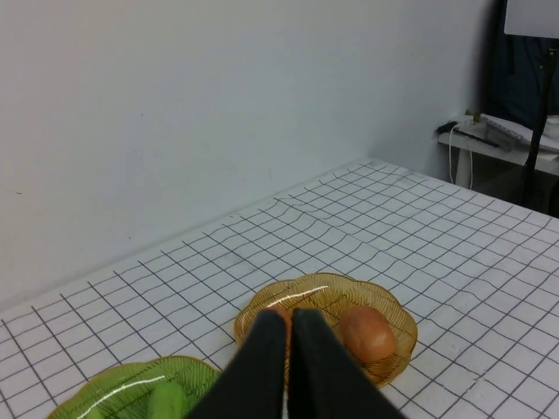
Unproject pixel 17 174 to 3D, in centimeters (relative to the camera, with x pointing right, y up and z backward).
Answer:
(-39.5, 5.2, -79.7)

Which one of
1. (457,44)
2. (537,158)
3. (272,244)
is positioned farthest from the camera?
(457,44)

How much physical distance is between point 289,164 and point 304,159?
1.92 inches

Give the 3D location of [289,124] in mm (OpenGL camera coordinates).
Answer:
(22, 183, -1136)

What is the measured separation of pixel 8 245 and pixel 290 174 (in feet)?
1.943

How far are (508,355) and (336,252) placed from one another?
34.8cm

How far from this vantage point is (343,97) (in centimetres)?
122.2

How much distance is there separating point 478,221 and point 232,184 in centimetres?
50.1

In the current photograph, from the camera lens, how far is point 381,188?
121.6 centimetres

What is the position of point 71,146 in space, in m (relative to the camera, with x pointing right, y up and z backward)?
(-0.328, 0.099, -0.835)

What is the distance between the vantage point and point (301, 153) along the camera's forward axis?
1.191 m

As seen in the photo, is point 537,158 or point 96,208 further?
point 537,158

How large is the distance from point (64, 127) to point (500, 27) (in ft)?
4.164

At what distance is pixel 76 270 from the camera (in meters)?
0.921

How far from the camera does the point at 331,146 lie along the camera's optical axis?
49.22 inches

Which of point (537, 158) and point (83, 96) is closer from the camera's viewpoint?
point (83, 96)

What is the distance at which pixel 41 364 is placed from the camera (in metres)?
0.745

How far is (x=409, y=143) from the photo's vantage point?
4.822 feet

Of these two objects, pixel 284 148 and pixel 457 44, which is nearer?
pixel 284 148

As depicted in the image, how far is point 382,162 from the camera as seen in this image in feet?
4.440

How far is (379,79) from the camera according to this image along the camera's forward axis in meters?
1.290

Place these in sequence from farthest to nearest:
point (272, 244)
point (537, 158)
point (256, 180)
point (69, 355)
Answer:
point (537, 158) → point (256, 180) → point (272, 244) → point (69, 355)

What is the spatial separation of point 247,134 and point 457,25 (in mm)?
748
